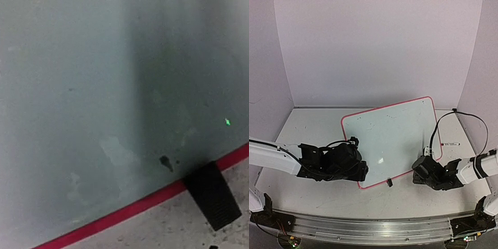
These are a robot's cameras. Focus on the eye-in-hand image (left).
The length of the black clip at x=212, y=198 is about 3 centimetres.
